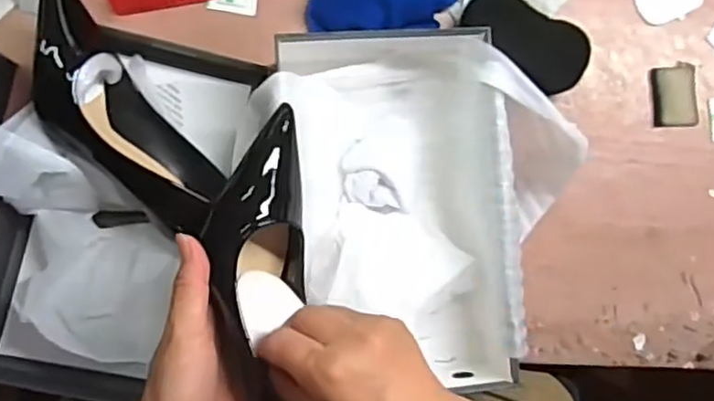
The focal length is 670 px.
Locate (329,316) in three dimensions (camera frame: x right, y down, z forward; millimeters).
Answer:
(-15, 65, 379)

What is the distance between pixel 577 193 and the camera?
2.105 feet

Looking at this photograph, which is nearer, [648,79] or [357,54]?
[357,54]

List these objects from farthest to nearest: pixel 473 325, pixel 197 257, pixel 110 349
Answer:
pixel 473 325
pixel 110 349
pixel 197 257

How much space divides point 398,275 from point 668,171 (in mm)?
306

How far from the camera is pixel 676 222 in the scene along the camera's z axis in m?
0.657

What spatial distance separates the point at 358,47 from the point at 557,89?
0.201m

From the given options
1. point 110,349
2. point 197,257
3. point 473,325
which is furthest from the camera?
point 473,325

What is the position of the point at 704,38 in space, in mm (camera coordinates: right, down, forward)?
(356, -165, 663)

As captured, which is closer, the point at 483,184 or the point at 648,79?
the point at 483,184

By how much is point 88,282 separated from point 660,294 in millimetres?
529

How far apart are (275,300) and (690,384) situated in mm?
883

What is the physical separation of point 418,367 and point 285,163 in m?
0.157

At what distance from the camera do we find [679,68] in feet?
2.152

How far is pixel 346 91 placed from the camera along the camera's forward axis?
0.599 metres

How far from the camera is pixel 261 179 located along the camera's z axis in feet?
1.379

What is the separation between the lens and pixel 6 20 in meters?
0.587

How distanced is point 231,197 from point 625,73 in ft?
1.433

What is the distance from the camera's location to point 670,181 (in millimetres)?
660

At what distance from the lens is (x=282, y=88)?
0.523m

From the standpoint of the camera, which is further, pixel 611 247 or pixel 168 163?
pixel 611 247

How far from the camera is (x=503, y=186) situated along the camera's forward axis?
0.543 meters

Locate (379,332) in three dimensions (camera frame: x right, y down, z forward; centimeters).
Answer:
(1.3, 7.1, 36.3)
